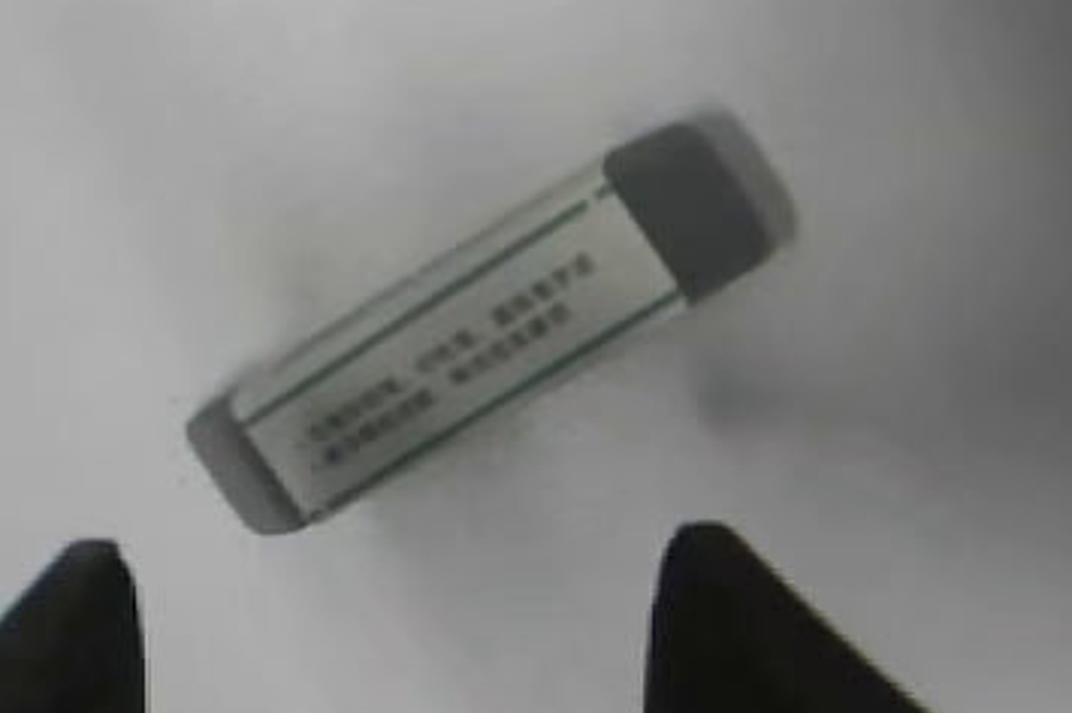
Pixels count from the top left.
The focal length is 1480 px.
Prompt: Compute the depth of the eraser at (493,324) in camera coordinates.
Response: I'd say 144 mm.

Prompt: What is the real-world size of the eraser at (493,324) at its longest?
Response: Estimated 66 mm.

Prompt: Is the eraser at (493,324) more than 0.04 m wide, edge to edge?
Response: No.

